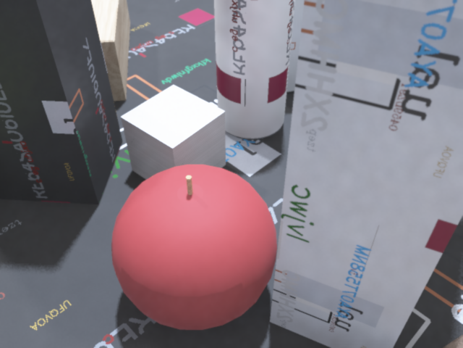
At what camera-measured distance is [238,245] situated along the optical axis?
0.20 meters

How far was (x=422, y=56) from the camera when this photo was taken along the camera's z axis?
0.400 ft

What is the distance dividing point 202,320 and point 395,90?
0.444ft

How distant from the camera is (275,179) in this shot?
1.079 ft

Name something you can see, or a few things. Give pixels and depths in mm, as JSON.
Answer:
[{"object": "cube", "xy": [174, 133], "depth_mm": 290}]

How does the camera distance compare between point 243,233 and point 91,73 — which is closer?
point 243,233

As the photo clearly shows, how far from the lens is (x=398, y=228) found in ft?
0.54

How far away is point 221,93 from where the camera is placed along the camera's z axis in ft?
1.12

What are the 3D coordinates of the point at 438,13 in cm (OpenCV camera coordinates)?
(5.1, -3.9, 11.3)

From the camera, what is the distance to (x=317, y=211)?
17.8 cm

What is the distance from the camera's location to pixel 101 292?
0.27 metres

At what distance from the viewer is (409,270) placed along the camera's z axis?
0.579 ft

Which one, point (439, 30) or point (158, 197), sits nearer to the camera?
point (439, 30)

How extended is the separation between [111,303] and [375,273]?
5.85 inches

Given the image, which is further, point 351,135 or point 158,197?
point 158,197

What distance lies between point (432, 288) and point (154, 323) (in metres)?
0.16

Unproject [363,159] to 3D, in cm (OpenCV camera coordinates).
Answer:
(4.3, -0.5, 15.2)

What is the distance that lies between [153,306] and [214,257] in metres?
0.04
